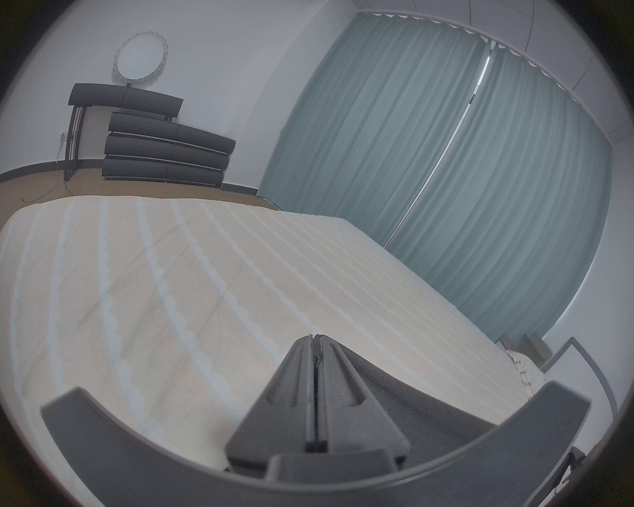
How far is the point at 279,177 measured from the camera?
6.228 feet

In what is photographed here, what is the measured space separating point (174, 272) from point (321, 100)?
2.09 meters

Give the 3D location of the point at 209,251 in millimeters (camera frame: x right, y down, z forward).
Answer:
(-189, -4, 273)

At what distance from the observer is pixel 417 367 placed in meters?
0.27

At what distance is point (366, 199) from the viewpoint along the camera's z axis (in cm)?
139.4

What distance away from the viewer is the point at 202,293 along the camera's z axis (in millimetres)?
200

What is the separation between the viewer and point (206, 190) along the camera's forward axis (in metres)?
1.46

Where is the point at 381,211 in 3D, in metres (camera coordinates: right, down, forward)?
(0.534, -0.348, 1.334)

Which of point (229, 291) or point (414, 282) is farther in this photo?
point (414, 282)

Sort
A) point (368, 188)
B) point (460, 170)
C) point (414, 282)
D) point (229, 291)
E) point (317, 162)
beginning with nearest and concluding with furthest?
point (229, 291) < point (414, 282) < point (460, 170) < point (368, 188) < point (317, 162)

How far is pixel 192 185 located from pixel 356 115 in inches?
67.69

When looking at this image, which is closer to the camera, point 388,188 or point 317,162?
point 388,188

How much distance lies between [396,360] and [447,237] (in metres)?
1.20

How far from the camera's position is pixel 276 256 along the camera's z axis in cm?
36.7

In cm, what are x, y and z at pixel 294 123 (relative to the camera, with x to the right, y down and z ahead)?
(-25.4, -148.2, 166.2)

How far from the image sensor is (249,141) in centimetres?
156.6

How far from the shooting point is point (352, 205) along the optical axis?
147.4 centimetres

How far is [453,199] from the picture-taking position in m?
1.01

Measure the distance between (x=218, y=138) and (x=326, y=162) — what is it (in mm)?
1099

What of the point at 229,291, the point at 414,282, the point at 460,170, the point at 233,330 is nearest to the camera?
the point at 233,330

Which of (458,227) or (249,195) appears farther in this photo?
(249,195)

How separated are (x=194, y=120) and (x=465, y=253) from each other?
2680 mm

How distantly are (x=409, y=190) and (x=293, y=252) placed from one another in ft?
3.92
